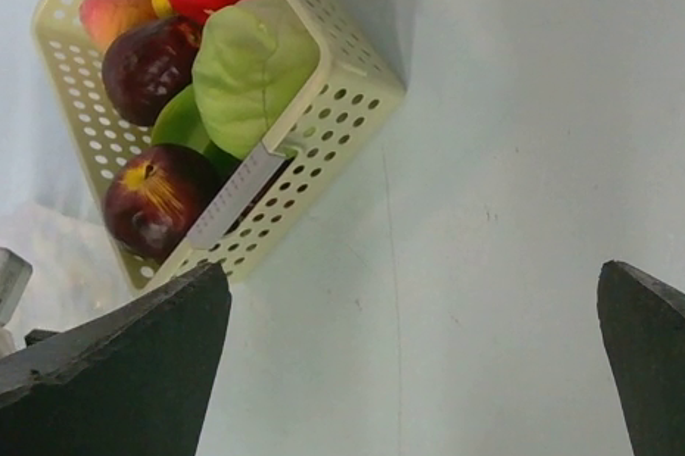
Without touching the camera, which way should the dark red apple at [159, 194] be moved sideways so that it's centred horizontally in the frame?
right
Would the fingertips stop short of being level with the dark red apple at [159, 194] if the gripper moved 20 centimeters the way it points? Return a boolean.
false
